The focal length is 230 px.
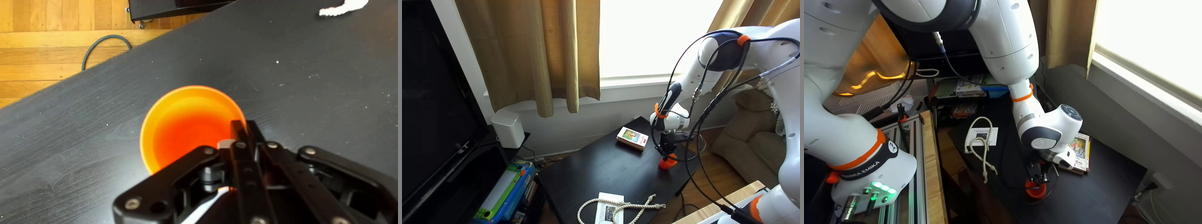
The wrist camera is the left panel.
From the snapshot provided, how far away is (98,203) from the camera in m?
0.261

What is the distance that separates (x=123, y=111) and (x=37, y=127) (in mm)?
101

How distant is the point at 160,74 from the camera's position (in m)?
0.266

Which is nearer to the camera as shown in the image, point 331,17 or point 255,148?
point 255,148

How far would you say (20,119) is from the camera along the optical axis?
0.263m

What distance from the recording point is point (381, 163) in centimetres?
26.3

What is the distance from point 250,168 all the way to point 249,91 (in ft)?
0.581

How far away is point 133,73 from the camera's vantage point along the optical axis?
0.872ft

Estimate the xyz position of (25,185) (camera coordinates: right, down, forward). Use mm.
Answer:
(-200, 83, 261)

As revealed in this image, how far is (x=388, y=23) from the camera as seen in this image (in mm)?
269

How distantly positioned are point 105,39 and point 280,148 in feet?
2.410

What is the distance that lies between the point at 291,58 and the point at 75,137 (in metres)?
0.267

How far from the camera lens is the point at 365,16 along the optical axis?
269 millimetres

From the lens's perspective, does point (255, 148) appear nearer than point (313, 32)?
Yes

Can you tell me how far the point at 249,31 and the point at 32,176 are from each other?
30.2 cm

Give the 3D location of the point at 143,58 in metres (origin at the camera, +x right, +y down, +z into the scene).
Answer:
(-0.067, -0.063, 0.266)

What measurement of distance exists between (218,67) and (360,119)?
6.90 inches

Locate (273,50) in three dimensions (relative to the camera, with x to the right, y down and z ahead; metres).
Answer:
(0.086, -0.073, 0.267)

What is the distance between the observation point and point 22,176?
26.1 centimetres

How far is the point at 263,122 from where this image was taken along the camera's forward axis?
10.41 inches

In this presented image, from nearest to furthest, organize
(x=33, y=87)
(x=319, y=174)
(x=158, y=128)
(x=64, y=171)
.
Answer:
1. (x=319, y=174)
2. (x=158, y=128)
3. (x=64, y=171)
4. (x=33, y=87)

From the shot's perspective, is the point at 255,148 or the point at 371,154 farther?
the point at 371,154

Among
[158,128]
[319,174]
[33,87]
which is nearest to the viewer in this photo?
[319,174]
